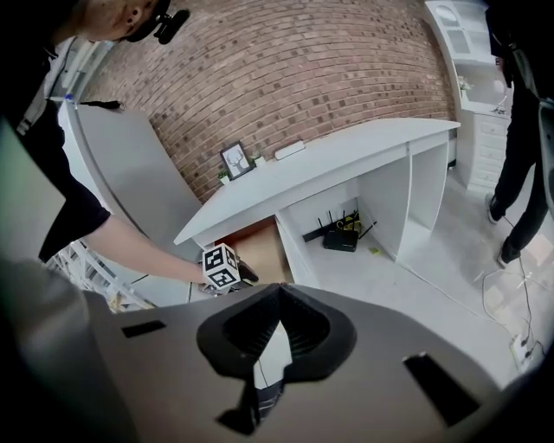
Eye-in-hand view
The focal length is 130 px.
What depth does the camera see the black router near (339, 235) at?
102 centimeters, roughly.
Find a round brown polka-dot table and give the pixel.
I can't answer that: there isn't a round brown polka-dot table in the photo.
